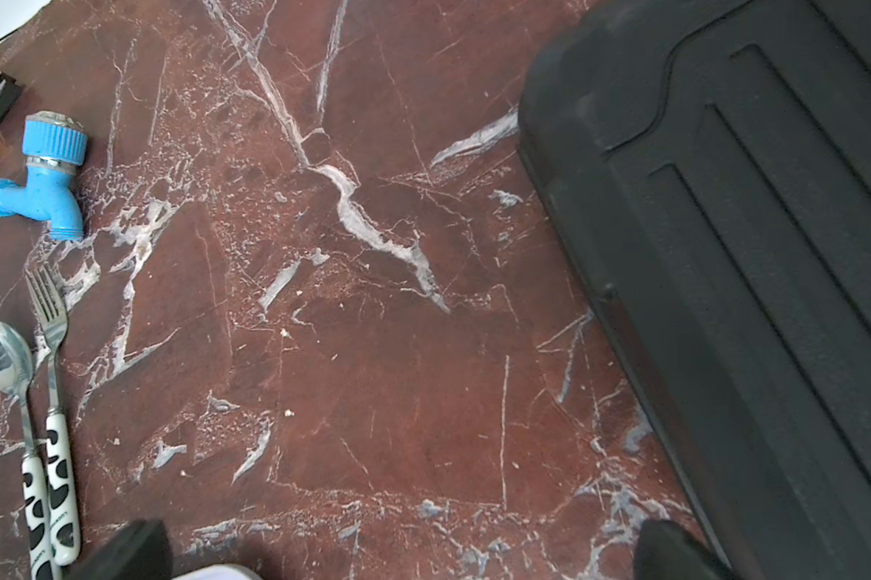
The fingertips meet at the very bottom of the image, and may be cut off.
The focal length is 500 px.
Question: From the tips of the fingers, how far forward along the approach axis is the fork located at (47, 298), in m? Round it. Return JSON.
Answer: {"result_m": 0.24}

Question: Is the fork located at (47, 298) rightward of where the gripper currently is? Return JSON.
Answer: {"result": false}

